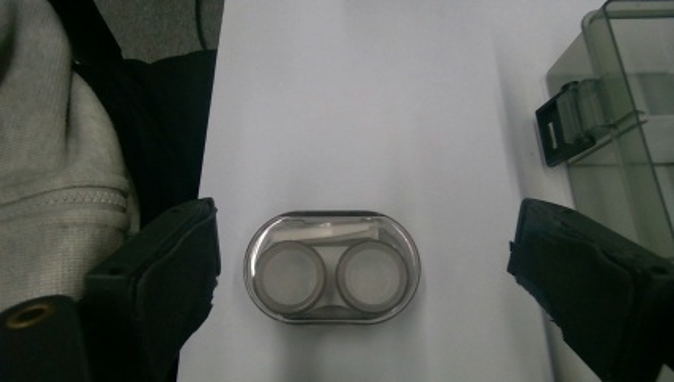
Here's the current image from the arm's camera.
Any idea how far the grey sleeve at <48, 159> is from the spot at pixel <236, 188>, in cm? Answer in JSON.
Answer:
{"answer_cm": 11.2}
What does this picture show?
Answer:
A small clear oval case with two round containers inside sits on a white surface between two black gripper fingers, with grey fabric on the left and a see-through plastic box on the right.
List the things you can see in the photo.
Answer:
clear oval case, two round containers, white surface, black gripper fingers, grey fabric, transparent box with dark latch
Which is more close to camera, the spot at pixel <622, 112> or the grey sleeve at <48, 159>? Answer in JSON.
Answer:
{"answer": "spot at pixel <622, 112>"}
